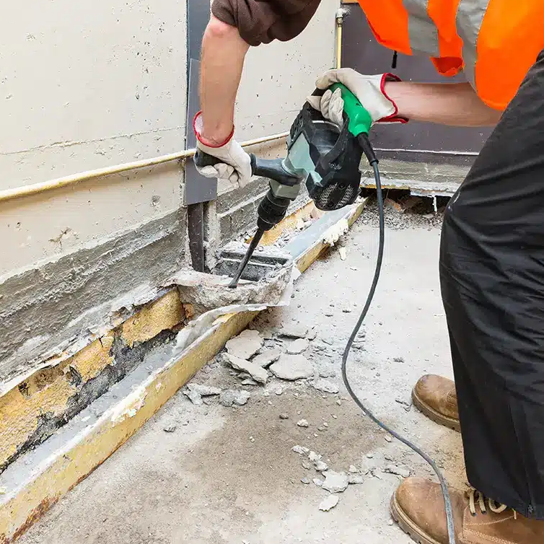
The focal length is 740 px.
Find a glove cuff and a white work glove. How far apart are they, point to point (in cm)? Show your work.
Glove cuff: pixel (383, 91), depth ~ 129.7 cm
White work glove: pixel (361, 91), depth ~ 128.9 cm
Offset across the image ~ 4.1 cm
Depth offset = 129.7 - 128.9 = 0.8 cm
Distance = sqrt(offset across the image**2 + depth offset**2) = sqrt(4.1**2 + 0.8**2) = 4.2 cm
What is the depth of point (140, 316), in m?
1.65
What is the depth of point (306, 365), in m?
1.69
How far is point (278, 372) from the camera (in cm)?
165.4
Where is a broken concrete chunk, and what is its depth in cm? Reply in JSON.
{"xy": [292, 367], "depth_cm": 167.6}
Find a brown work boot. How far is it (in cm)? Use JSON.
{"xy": [437, 400], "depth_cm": 148.8}
